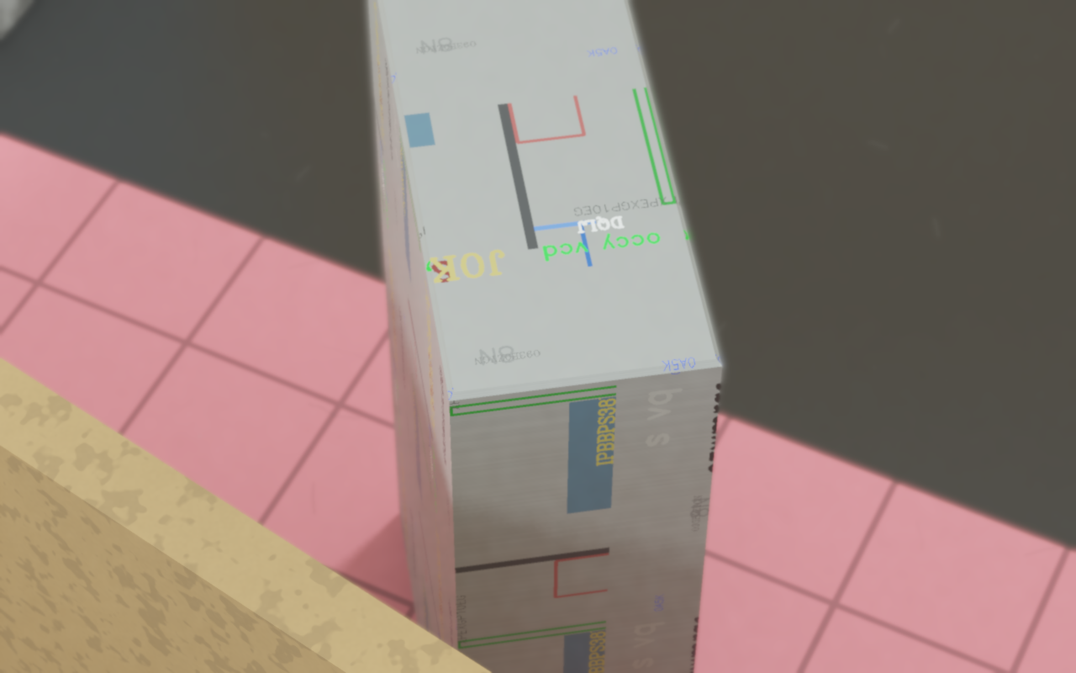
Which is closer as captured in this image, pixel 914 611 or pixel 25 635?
pixel 25 635

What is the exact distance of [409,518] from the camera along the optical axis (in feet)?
1.696

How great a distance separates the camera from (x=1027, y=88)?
1.738 m

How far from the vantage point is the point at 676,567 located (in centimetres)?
41.1

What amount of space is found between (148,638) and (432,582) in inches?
4.03

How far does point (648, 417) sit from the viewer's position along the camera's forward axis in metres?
0.380

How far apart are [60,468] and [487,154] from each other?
0.266ft

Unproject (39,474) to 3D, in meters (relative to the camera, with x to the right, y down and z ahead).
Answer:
(-0.065, 0.018, 0.356)

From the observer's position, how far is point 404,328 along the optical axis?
0.454 m

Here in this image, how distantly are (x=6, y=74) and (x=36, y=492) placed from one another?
4.659ft

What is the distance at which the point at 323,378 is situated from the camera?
0.579m

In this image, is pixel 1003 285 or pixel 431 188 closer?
pixel 431 188

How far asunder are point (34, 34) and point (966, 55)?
0.600 meters

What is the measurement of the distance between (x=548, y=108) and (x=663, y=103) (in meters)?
1.334

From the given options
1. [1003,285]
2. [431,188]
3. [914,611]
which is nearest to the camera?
[431,188]

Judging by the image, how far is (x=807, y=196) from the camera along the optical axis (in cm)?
168.1

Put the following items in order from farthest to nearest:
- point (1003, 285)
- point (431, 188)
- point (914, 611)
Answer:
point (1003, 285), point (914, 611), point (431, 188)

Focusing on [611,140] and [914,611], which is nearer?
[611,140]

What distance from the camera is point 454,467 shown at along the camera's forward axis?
15.03 inches

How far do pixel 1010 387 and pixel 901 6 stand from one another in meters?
0.314

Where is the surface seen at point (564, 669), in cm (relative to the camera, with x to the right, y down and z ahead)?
(0.4, 5.2, 42.9)

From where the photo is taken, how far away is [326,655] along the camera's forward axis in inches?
13.30

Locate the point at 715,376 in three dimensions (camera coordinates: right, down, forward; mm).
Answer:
(24, 5, 375)
